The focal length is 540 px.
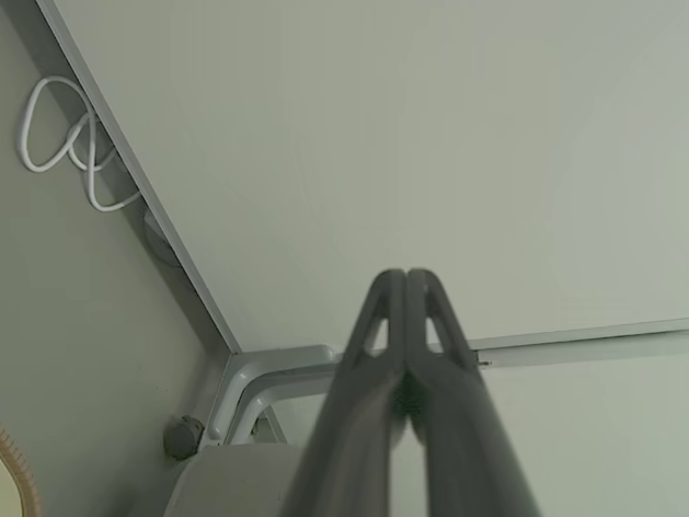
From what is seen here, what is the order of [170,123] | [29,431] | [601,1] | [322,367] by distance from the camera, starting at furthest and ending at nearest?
[322,367]
[170,123]
[29,431]
[601,1]

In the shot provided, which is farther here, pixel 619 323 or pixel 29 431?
pixel 619 323

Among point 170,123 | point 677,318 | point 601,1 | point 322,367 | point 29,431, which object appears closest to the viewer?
point 601,1

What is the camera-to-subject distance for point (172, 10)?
632 millimetres

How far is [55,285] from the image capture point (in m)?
0.711

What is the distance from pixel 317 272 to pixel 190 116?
0.285m

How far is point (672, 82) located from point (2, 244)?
0.797 metres

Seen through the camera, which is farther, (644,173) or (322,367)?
(322,367)

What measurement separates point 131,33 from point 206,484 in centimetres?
56.0

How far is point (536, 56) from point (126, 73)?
49.6 cm

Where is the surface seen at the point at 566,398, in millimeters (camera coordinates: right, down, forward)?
(403, 254, 926)

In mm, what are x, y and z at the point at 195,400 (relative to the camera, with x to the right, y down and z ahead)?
(-245, 239, 945)

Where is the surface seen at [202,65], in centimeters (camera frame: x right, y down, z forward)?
(-16.8, -23.3, 66.5)

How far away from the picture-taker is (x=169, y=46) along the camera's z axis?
0.658 metres

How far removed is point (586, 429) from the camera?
967 mm

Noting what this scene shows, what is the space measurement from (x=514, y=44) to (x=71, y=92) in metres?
0.598

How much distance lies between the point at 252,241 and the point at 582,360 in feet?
1.888

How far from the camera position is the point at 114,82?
27.47 inches

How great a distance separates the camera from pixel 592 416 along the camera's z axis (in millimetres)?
943

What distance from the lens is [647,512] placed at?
109.1 centimetres

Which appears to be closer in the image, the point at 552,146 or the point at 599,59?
the point at 599,59

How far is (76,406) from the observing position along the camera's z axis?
0.710 meters

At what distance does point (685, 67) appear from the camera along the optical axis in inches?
22.45
